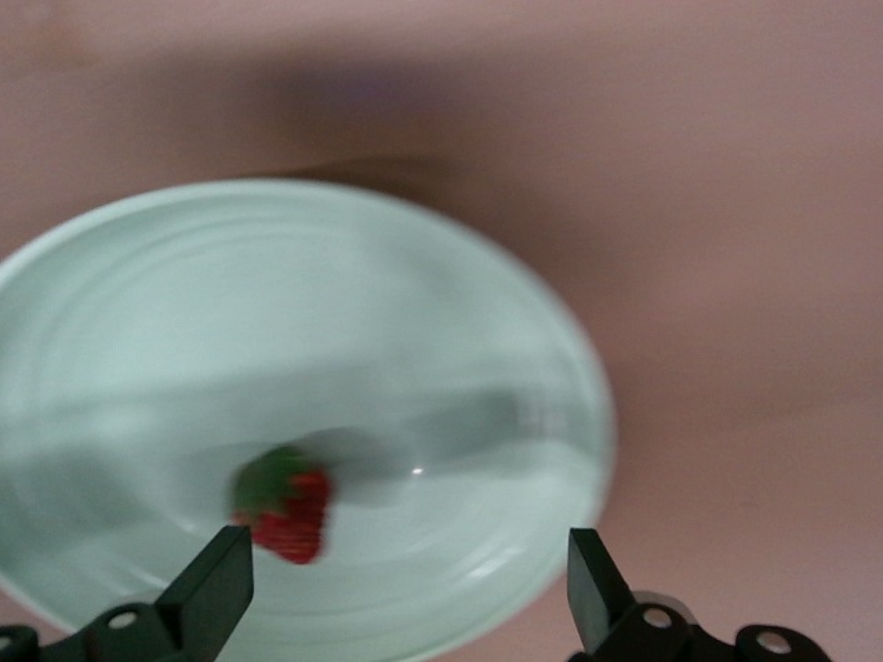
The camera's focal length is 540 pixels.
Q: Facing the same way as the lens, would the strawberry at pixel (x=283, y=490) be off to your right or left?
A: left
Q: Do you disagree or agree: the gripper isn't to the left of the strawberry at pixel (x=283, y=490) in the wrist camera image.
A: agree
